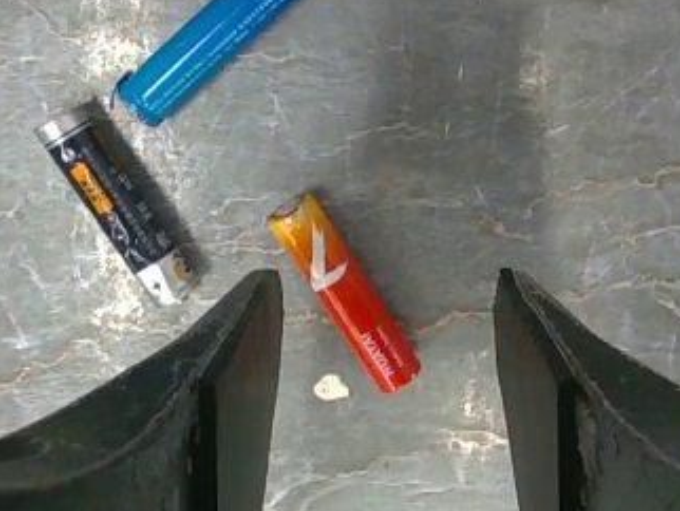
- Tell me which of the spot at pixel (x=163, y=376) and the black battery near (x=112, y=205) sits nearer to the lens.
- The spot at pixel (x=163, y=376).
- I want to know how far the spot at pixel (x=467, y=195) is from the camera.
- 6.4 in.
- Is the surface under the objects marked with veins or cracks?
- Yes, it is.
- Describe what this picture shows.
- A gripper's two dark fingers reach over a grey, marbled surface where a red-and-orange battery, a black battery and a blue cylindrical object are lying.
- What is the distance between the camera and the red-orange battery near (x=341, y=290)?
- 6.4 in.
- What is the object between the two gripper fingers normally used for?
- Powering small electronic devices.
